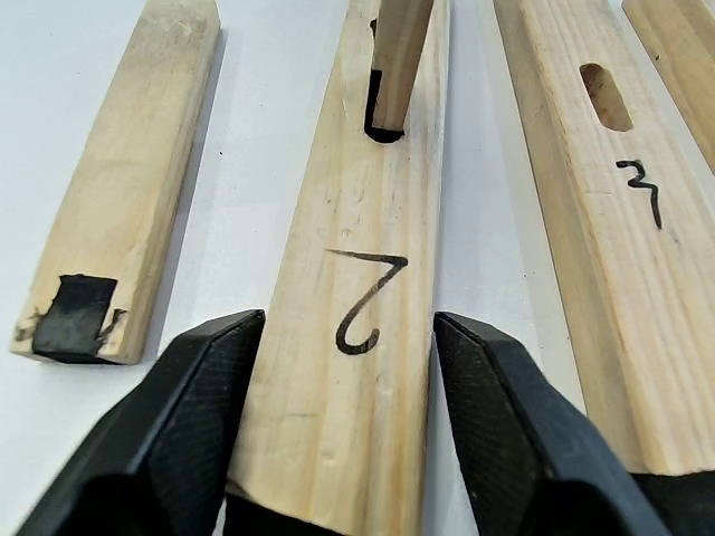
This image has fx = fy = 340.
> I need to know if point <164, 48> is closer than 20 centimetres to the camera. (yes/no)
Yes
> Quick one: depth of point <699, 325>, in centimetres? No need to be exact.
8 centimetres
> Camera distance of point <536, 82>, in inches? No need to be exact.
5 inches
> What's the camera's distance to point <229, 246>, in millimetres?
107 millimetres
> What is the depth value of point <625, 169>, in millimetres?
101 millimetres
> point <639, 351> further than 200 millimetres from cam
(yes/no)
No
